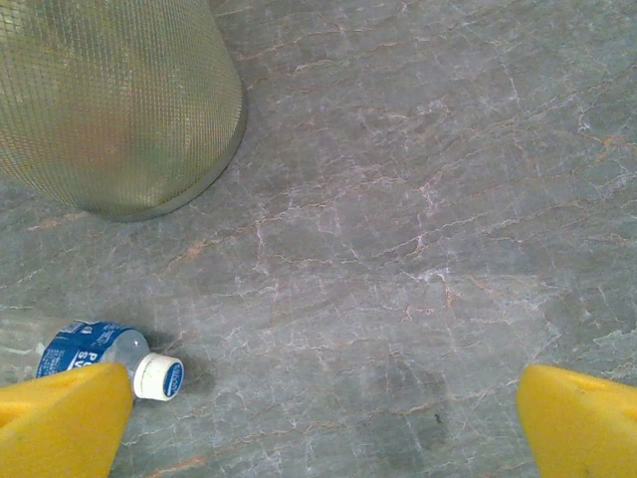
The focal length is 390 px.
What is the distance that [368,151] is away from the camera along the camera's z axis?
1.147 feet

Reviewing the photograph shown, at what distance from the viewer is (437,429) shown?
0.881 ft

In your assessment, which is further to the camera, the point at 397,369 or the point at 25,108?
the point at 397,369

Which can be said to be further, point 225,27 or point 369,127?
point 225,27

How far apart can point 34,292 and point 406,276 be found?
34.3 centimetres

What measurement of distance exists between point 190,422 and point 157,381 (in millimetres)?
53

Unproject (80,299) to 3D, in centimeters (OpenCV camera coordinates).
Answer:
(-22.1, 5.8, 35.1)

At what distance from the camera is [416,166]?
0.337 m

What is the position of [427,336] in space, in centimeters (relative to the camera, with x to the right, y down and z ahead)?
(7.8, 7.5, 29.0)

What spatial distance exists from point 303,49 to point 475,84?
17.6 centimetres

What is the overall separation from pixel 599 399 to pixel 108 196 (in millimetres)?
339

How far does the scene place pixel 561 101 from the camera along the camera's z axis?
0.333 metres

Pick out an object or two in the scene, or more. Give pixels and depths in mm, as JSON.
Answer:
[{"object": "blue-labelled bottle", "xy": [95, 353], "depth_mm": 270}]

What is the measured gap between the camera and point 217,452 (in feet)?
0.946

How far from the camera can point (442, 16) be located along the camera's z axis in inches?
15.15

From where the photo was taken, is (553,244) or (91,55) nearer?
(91,55)

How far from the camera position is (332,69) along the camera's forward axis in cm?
38.7

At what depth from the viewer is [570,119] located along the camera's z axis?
0.326m
